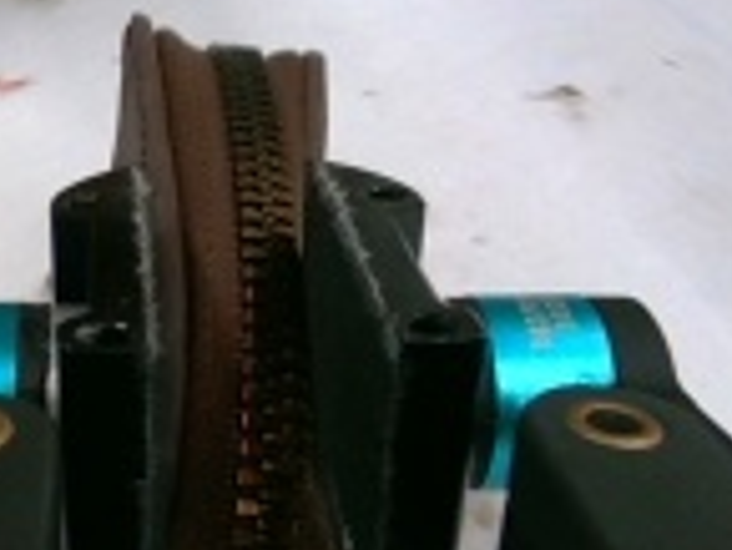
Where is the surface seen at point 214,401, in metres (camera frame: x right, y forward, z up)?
(-0.015, 0.109, -0.013)

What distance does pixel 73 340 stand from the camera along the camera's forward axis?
3.34 inches

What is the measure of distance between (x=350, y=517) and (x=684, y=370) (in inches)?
4.75

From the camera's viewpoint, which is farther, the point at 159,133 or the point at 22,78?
the point at 22,78

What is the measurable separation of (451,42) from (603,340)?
19.4cm

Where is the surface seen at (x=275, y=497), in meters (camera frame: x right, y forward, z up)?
(-0.009, 0.106, -0.022)

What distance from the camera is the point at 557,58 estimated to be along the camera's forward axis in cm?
27.3

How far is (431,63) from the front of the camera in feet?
0.901

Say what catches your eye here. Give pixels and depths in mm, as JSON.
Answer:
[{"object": "pouch", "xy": [234, 476], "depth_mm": 106}]

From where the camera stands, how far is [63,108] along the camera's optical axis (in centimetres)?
27.0

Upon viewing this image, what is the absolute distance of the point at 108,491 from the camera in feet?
0.284

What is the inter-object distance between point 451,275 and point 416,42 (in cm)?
8.0

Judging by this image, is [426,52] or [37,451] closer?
[37,451]

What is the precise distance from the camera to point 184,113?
0.428 feet

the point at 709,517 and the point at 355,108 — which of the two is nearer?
the point at 709,517

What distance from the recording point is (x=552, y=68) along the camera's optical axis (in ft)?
0.890

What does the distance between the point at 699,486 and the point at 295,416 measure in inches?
1.80

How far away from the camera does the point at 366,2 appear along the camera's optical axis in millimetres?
296
